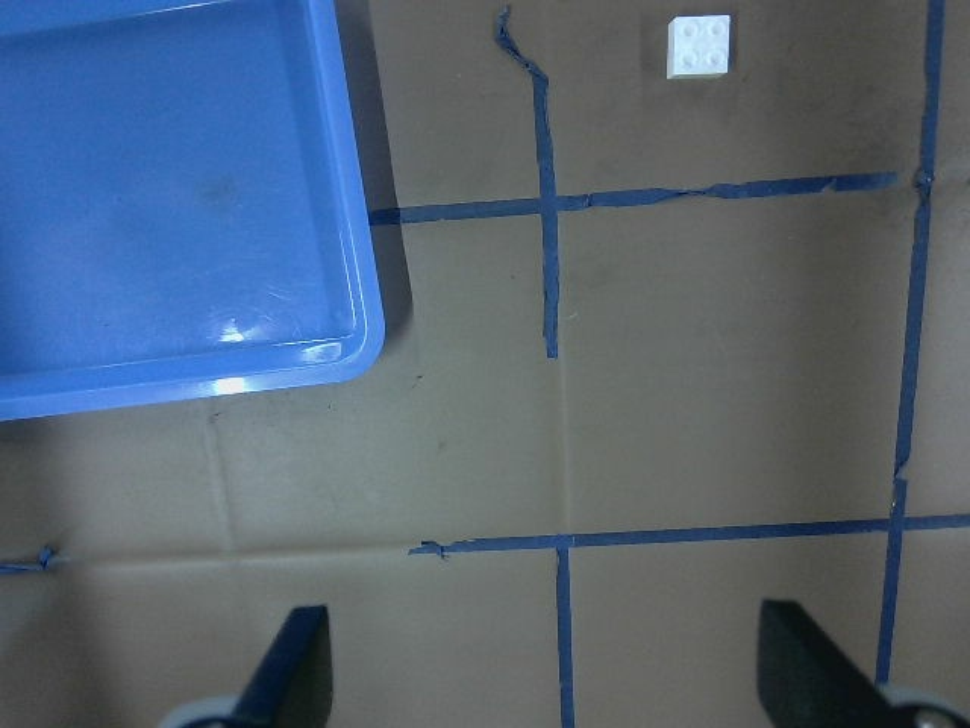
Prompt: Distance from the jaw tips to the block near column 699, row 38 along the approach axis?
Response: around 27.2 cm

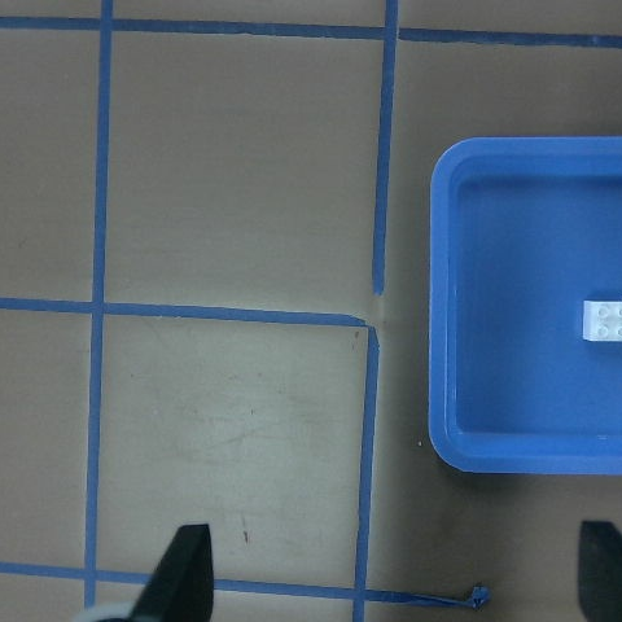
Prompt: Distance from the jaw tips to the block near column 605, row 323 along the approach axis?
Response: around 32.7 cm

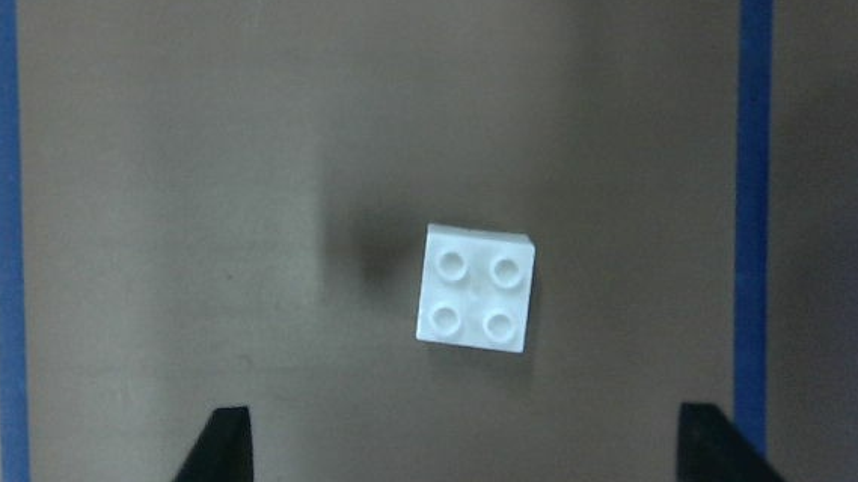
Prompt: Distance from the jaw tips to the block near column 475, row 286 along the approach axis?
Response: around 4.5 cm

